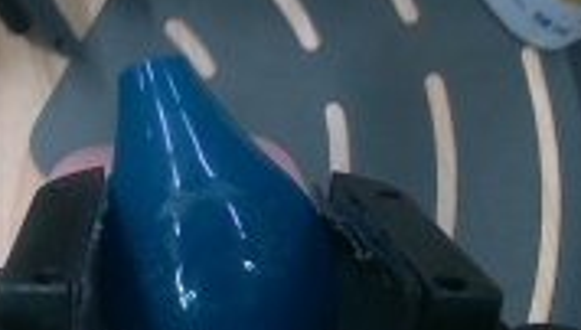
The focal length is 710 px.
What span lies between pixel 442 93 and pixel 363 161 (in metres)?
0.040

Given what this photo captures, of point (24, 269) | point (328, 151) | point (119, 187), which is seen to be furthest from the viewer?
point (328, 151)

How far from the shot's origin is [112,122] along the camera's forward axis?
24.2cm

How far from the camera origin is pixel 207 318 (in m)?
0.092

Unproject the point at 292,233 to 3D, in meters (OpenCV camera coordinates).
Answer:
(0.000, 0.009, 0.098)

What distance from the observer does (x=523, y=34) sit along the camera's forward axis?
11.30 inches

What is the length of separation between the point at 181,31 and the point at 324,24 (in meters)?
0.053

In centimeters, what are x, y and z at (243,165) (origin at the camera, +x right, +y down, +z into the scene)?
(-0.7, 0.0, 10.2)

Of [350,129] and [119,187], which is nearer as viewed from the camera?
[119,187]

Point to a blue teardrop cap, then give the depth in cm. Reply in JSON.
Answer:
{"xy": [197, 249], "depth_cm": 9.3}

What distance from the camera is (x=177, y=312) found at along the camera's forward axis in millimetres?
92

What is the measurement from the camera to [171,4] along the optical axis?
256 mm

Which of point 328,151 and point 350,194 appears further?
point 328,151

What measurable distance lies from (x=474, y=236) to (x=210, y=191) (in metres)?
0.194

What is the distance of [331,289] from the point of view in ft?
0.334

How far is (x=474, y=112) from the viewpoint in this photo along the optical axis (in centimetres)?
28.1

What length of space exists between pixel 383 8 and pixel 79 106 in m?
0.119

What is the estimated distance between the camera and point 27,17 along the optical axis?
20.8 centimetres
